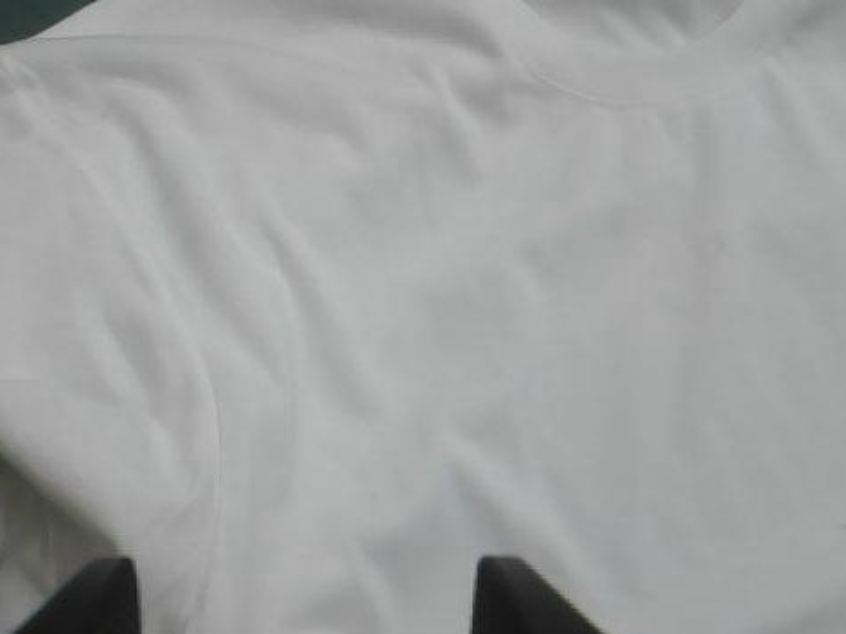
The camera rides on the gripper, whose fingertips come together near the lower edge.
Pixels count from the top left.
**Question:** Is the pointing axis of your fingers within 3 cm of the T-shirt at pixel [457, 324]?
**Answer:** No.

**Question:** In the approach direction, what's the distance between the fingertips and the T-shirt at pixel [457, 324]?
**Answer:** Around 0.19 m.

